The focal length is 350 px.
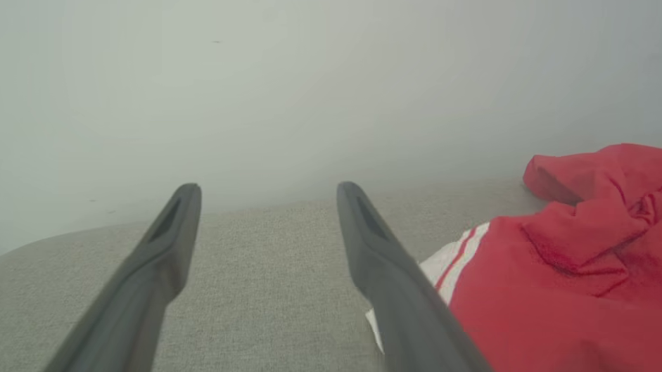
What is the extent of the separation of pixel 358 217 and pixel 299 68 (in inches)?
16.86

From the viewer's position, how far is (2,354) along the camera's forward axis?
0.219 metres

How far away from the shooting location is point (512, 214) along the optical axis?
334mm

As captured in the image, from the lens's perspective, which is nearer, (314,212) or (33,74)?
(314,212)

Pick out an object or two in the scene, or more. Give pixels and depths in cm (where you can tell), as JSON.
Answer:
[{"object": "garment", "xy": [593, 292]}, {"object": "pale wall", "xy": [255, 67], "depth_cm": 46.9}]

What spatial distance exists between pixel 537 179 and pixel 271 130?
34.0cm

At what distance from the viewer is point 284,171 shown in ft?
1.827

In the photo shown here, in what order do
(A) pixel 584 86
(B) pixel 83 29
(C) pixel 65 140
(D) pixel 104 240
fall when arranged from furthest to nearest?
1. (A) pixel 584 86
2. (C) pixel 65 140
3. (B) pixel 83 29
4. (D) pixel 104 240

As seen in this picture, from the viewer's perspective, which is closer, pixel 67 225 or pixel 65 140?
pixel 65 140

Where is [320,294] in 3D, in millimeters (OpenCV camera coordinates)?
(-8, 79, 258)

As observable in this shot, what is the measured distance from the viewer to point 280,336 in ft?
0.748

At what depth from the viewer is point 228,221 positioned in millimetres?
363

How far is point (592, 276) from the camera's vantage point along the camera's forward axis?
24.3cm

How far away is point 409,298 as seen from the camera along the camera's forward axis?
0.070 m

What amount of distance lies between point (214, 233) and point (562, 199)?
1.043 ft

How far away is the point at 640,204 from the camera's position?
0.880 feet

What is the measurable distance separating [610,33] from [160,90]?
649mm

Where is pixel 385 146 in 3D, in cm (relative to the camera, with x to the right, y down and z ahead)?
(8.5, -6.3, 55.9)
